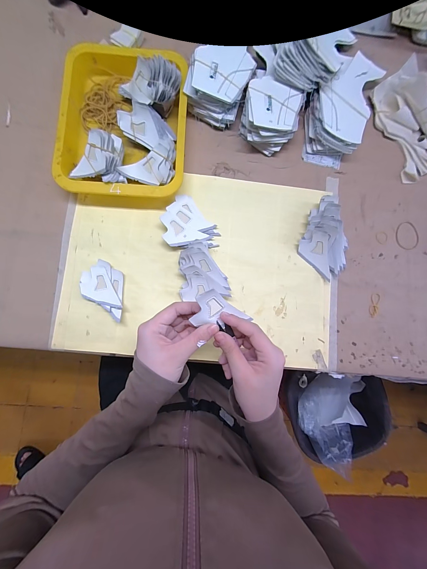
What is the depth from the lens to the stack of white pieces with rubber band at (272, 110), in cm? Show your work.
Opposite edges: (279, 82), (262, 153)
True span across the line of sight ~ 12.8 cm
Span in the image = sqrt((279 - 262)**2 + (153 - 82)**2) = 73 px
Focal length ~ 240 px
Depth = focal length * true span / span in the image = 240 * 12.8 / 73 = 42.1 cm
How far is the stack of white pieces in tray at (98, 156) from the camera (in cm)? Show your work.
Opposite edges: (70, 178), (125, 178)
True span across the line of sight ~ 8.7 cm
Span in the image = 125 - 70 = 55 px
Depth = focal length * true span / span in the image = 240 * 8.7 / 55 = 38.0 cm
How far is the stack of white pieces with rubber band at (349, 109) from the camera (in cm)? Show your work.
Opposite edges: (359, 51), (319, 165)
True span across the line of sight ~ 22.3 cm
Span in the image = sqrt((359 - 319)**2 + (165 - 51)**2) = 121 px
Depth = focal length * true span / span in the image = 240 * 22.3 / 121 = 44.2 cm
